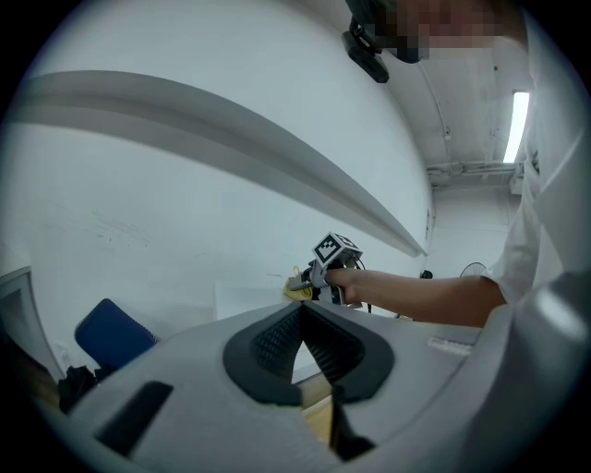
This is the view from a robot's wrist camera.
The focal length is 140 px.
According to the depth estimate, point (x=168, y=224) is 37 cm from the camera.
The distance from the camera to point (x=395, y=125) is 92 cm.
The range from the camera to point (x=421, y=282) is 19 cm.
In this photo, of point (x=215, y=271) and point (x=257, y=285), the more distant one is point (x=257, y=285).
